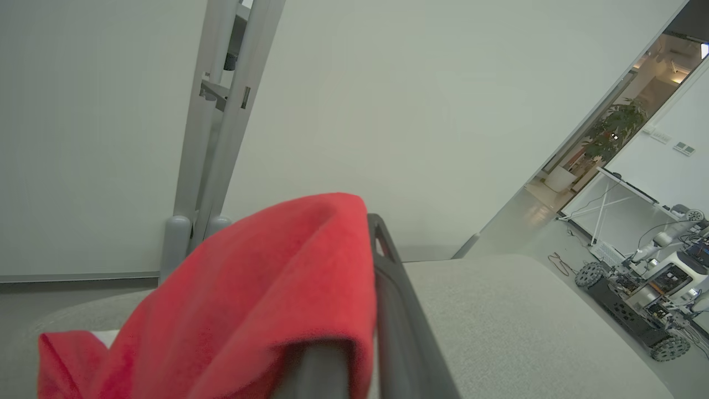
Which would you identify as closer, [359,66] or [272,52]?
[272,52]

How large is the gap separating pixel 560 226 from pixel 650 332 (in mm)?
1540

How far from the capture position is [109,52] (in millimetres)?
314

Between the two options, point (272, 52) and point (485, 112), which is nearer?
point (272, 52)

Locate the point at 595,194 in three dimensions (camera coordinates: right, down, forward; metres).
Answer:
(2.584, -0.060, 2.826)

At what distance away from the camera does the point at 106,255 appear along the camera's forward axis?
49.4 cm

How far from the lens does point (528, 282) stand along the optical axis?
63.4 centimetres

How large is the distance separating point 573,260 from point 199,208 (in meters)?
2.725

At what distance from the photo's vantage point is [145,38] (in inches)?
12.64

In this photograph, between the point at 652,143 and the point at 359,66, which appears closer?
the point at 359,66

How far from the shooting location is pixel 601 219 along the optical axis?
271.6 centimetres

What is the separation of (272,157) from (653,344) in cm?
226.9

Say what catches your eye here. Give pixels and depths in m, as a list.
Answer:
- seat [526,321]: 0.493 m

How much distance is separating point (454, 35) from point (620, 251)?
10.509 ft

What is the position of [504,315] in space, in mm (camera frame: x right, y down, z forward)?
(265, 204, 474)

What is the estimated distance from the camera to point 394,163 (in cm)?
63.9

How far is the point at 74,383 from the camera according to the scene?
0.448 ft

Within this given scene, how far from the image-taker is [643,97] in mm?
2867
